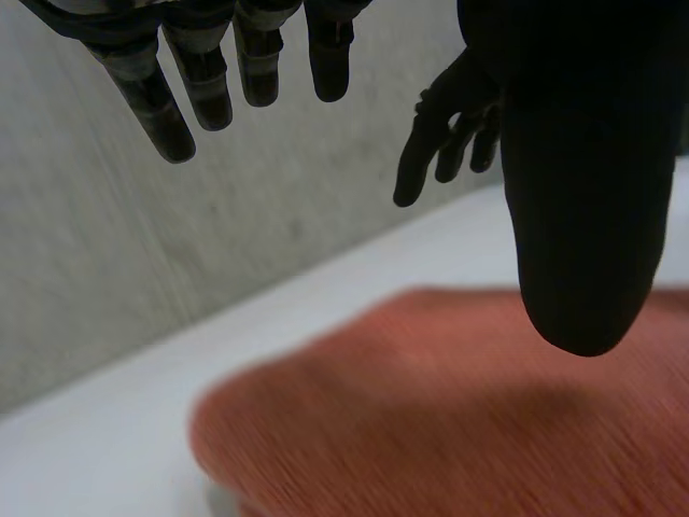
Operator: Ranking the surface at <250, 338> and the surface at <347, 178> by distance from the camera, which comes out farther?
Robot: surface at <347, 178>
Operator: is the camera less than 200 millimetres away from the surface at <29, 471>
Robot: No.
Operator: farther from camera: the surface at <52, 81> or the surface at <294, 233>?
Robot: surface at <294, 233>
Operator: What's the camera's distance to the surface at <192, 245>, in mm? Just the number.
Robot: 613
